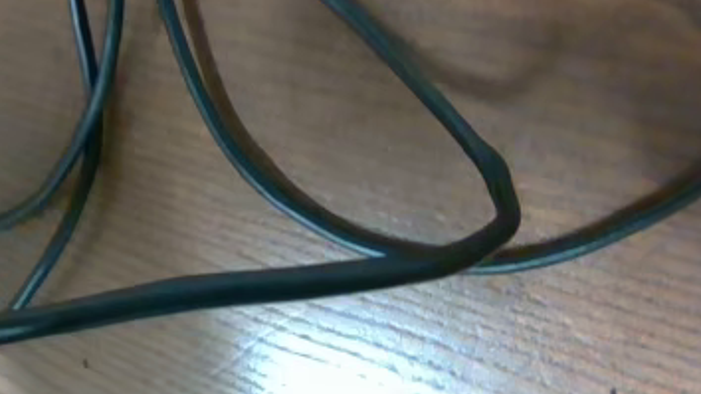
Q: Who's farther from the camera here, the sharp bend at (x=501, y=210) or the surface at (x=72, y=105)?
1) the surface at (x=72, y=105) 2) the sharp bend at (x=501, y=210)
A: 1) the surface at (x=72, y=105)
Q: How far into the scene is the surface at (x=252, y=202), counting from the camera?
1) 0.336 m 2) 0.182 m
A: 2) 0.182 m
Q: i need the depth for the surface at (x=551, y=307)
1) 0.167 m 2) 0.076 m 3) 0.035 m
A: 1) 0.167 m
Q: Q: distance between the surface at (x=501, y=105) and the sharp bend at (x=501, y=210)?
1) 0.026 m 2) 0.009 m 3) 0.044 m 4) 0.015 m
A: 1) 0.026 m
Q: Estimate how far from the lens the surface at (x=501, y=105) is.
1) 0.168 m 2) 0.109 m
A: 1) 0.168 m
